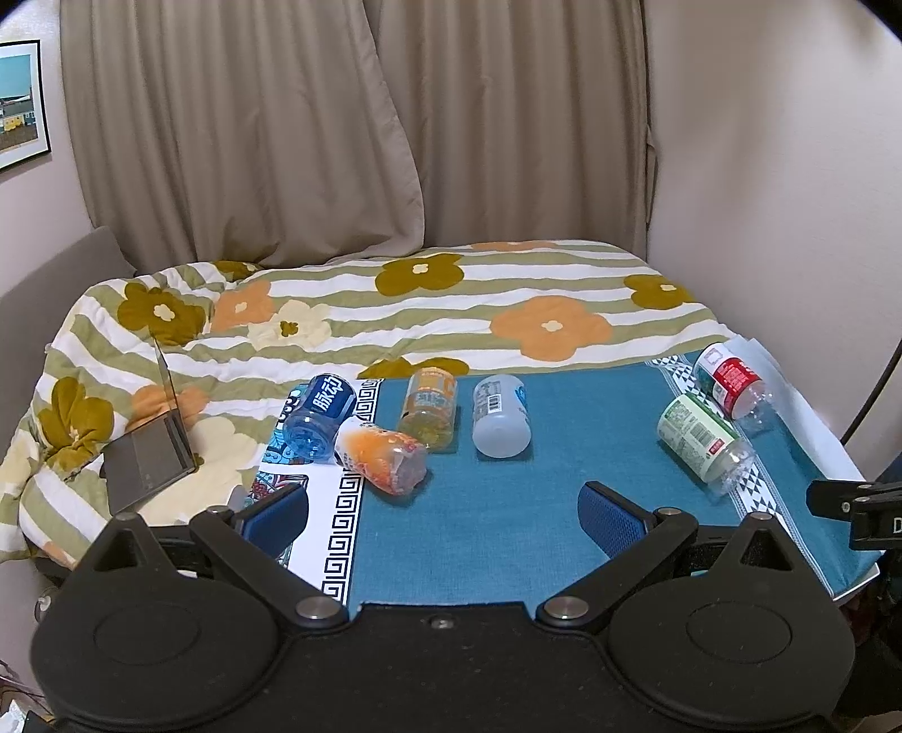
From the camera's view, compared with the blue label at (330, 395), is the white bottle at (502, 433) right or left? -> Right
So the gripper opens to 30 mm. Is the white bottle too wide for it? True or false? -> True
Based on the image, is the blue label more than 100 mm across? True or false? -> False
